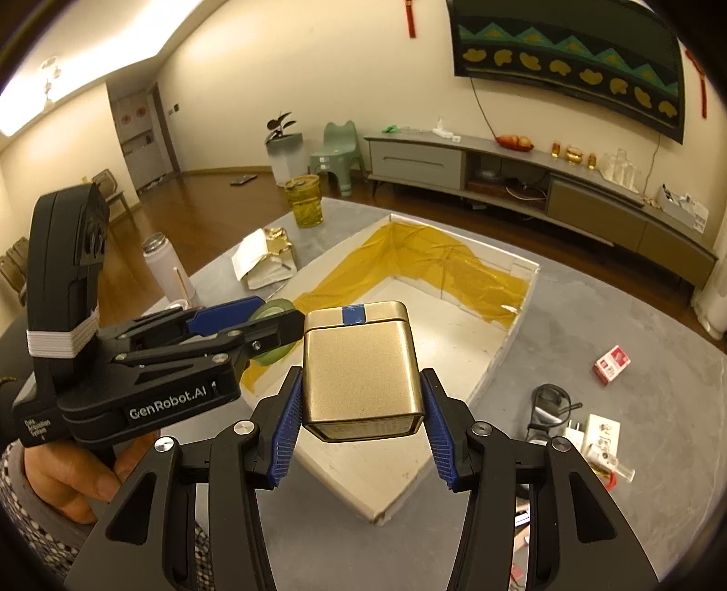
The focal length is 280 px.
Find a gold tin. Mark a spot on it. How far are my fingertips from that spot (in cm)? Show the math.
Where the fingertips would meet: pixel (363, 378), depth: about 12.9 cm
Gold tin: pixel (361, 363), depth: about 10.0 cm
Forward = object depth - fingertip depth = 10.0 - 12.9 = -2.9 cm
Right of the fingertips: about -0.1 cm
Down from the fingertips: about -1.4 cm
Distance = sqrt(forward^2 + right^2 + down^2) = sqrt((-2.9)^2 + (-0.1)^2 + (-1.4)^2) = 3.2 cm
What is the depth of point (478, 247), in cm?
30.8
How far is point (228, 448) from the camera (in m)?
0.063
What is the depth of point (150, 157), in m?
3.105
